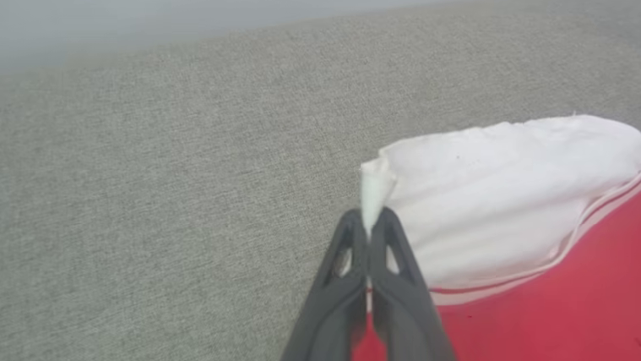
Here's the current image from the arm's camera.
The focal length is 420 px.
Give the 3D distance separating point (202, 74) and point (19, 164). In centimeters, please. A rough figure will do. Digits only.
11
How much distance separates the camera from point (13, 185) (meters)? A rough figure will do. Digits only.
0.24
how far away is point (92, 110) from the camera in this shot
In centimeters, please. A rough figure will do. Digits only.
27
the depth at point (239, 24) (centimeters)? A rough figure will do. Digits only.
48
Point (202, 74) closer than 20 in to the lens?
Yes
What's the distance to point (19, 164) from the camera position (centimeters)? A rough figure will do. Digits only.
24
